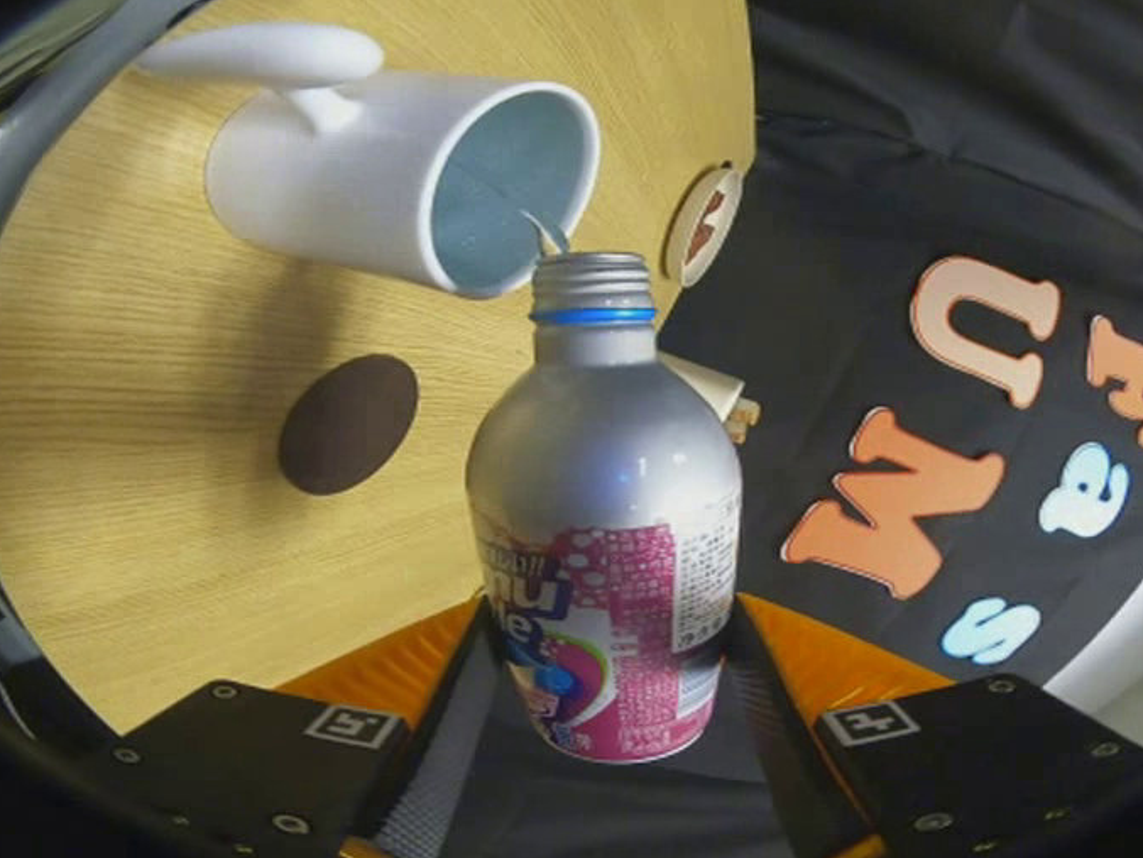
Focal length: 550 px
Find the distance between the round wooden table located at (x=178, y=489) and the camera. A rough figure will do.
Around 17 cm
Check whether the width of the silver metal bottle is under 15 cm.
Yep
Do you think the dark brown round coaster or the silver metal bottle is closer to the camera?
The silver metal bottle
How far from the camera would you say the white mug is? A rough figure will do.
Around 12 cm
